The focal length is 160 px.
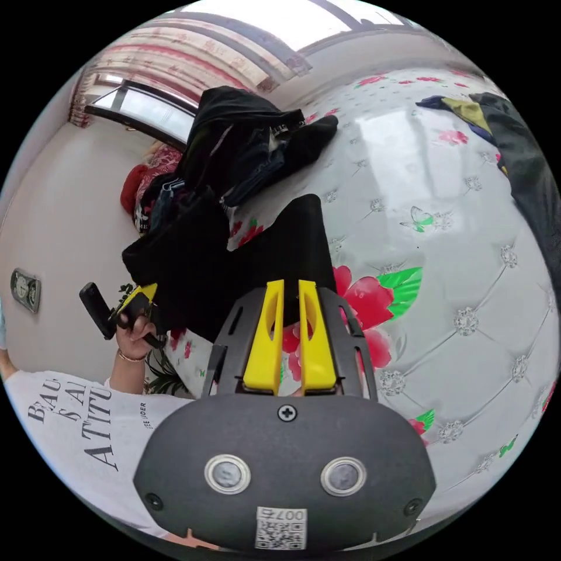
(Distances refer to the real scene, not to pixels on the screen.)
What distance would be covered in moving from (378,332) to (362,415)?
0.743ft

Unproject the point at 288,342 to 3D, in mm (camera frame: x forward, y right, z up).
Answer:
(334, 15, -120)

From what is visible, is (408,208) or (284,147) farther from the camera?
(284,147)

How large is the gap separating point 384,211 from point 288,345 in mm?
345

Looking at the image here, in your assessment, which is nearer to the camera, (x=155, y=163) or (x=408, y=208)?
(x=408, y=208)

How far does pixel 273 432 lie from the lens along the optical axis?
0.127 ft

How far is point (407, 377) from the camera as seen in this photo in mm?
171

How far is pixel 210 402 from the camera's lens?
46mm

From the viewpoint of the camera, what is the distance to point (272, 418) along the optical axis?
43mm

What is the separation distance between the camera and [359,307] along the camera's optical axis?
26.3cm

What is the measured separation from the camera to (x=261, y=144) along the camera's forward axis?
43.1 cm

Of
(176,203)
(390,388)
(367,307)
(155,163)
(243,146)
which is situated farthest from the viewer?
(155,163)

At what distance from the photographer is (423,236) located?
8.32 inches

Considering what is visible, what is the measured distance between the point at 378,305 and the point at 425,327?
0.085 metres

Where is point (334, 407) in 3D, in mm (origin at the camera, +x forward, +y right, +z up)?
(45, 18, -41)

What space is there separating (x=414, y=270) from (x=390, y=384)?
0.180m

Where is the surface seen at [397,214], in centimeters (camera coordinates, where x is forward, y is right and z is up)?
(25.6, 22.7, 14.0)

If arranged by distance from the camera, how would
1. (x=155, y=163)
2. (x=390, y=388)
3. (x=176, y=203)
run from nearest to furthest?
(x=390, y=388), (x=176, y=203), (x=155, y=163)

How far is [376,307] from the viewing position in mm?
243

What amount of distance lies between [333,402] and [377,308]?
24.0cm

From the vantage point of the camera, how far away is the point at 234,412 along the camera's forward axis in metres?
0.044

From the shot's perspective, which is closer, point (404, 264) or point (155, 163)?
point (404, 264)

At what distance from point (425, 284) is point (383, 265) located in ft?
0.270
